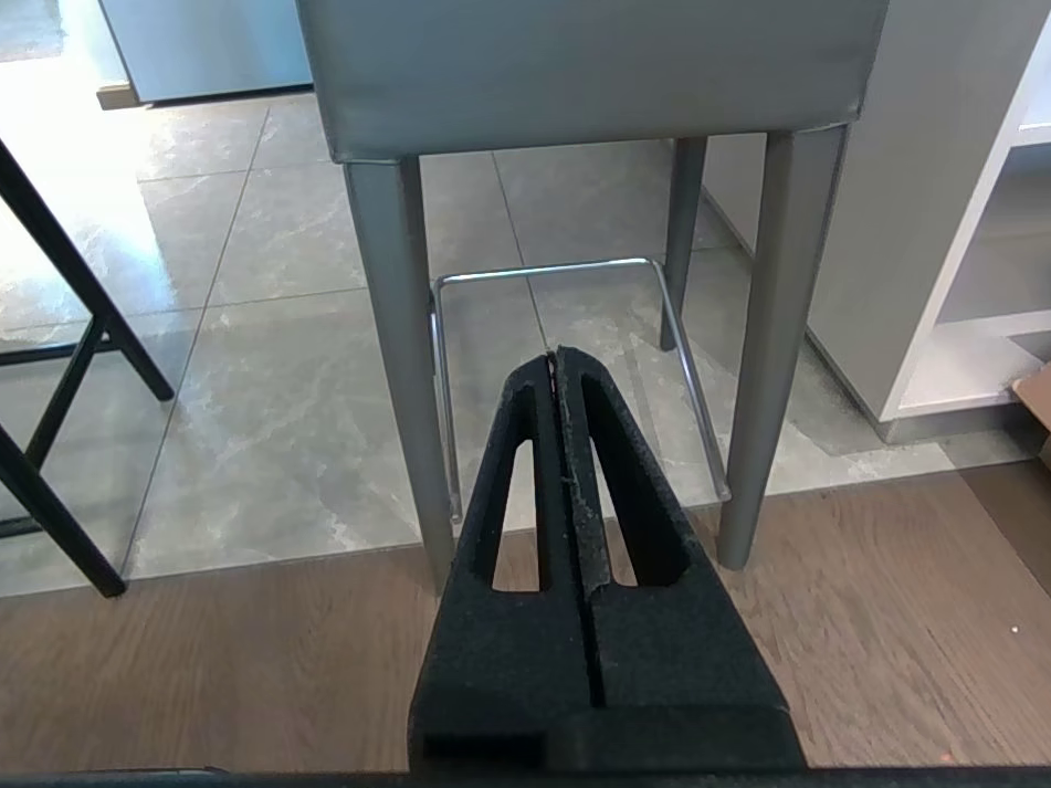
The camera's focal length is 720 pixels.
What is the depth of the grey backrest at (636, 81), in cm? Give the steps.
Actual span ≈ 37.1 cm
Edges: (315, 81), (865, 81)
Span in the image = 865 - 315 = 550 px
Distance from the camera = focal length * actual span / span in the image = 720 * 37.1 / 550 = 48.6 cm
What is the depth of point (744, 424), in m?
0.699
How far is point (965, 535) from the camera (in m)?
0.846
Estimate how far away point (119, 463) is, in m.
1.025
